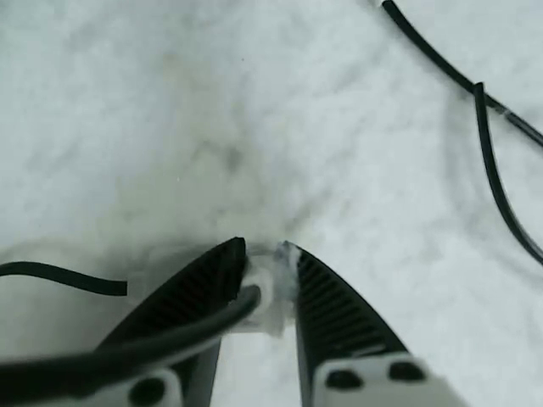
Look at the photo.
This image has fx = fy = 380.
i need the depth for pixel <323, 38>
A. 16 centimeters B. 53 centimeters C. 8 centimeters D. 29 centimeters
A
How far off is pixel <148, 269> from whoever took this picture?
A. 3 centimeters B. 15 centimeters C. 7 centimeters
B
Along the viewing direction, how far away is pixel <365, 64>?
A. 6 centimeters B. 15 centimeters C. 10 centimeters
B
